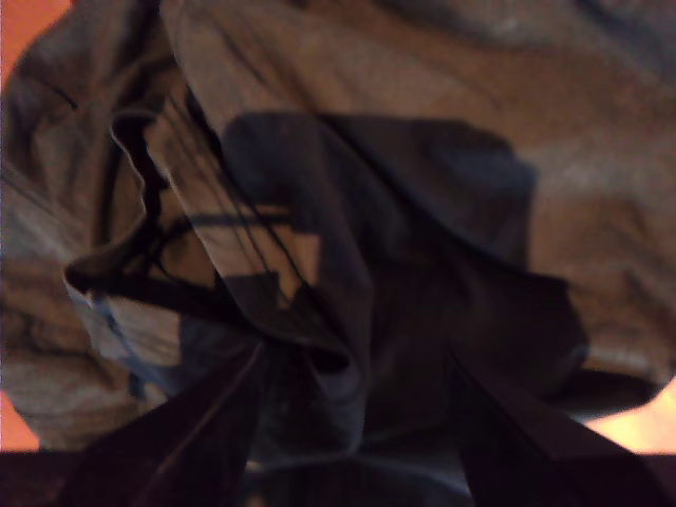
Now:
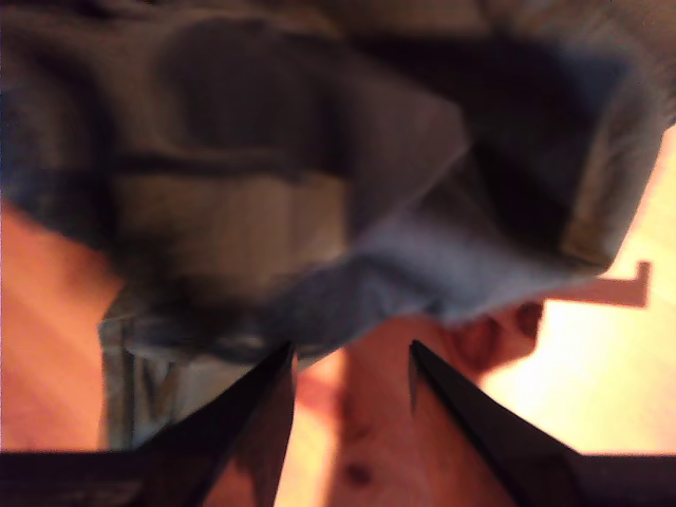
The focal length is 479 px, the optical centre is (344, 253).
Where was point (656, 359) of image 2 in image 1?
out of view
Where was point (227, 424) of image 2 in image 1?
on the gripper
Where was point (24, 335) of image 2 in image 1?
out of view
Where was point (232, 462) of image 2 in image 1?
on the gripper
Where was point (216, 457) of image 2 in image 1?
on the gripper
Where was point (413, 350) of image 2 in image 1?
on the gripper
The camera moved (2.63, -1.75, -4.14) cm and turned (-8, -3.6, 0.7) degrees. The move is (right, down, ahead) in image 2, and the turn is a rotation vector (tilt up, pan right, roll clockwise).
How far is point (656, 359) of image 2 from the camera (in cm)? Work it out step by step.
Same point in image 1: out of view, so can't triangulate
Depth ≈ 19.2 cm
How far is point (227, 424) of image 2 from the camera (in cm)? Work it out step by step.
Same point in image 1: it moves with the camera, so can't triangulate
Depth ≈ 8.7 cm
